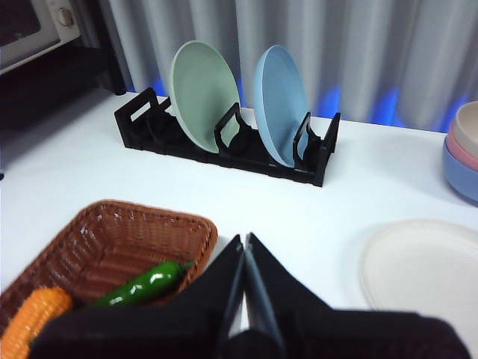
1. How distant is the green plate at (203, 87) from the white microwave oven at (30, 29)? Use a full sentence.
The green plate at (203, 87) lies at a distance from the white microwave oven at (30, 29) of about 0.397 meters.
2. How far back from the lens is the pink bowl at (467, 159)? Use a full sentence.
The pink bowl at (467, 159) sits 0.460 meters from the camera.
